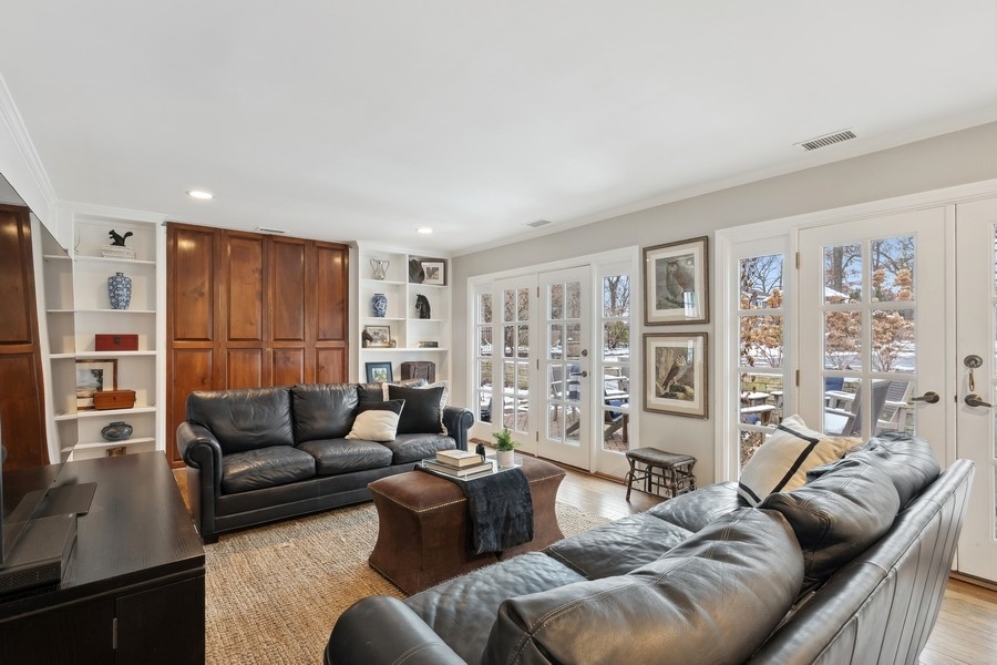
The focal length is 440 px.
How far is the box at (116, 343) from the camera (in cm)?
404.6
